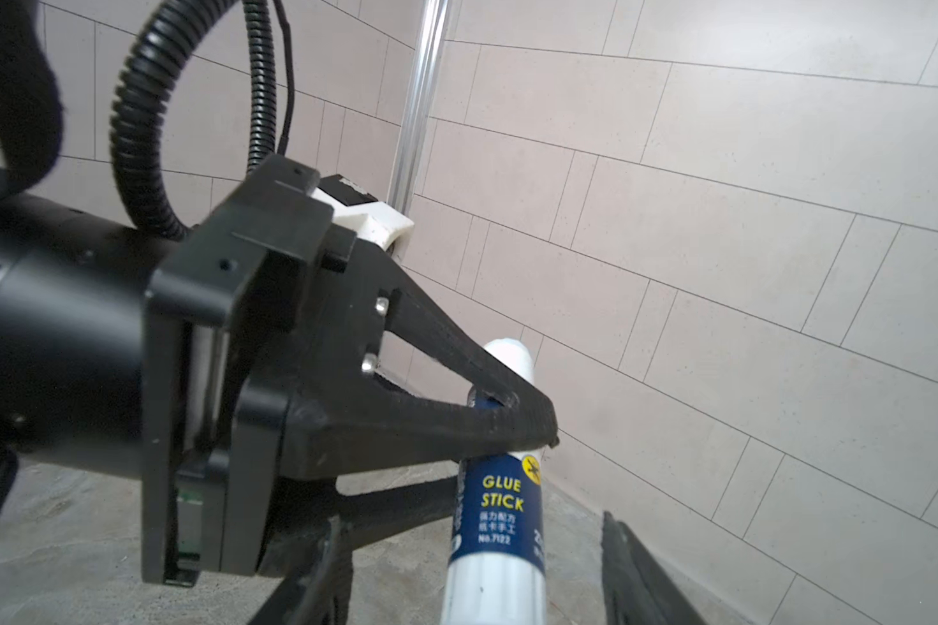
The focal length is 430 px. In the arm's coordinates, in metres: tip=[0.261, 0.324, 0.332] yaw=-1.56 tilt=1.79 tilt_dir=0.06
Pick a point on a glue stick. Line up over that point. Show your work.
Glue stick: at (499, 512)
Going straight down, the gripper lands at: (453, 606)
Error right in the image ≈ 0.009 m
Error up in the image ≈ 0.018 m
Image right, in the arm's axes = (cos(yaw), sin(yaw)) = (cos(-1.56), sin(-1.56)) = (0.011, -1.000)
Image up, in the arm's axes = (-sin(yaw), cos(yaw)) = (1.000, 0.011)
Move = error right × image right + error up × image up = 0.009 × (0.011, -1.000) + 0.018 × (1.000, 0.011) = (0.018, -0.009) m
New position = tip + move = (0.261, 0.324) + (0.018, -0.009) = (0.279, 0.315) m
Distance to move = √(0.018² + (-0.009)²) = 0.02012 m
Lined up already (within 0.02 m)? 0.02012 ≥ 0.02, so no
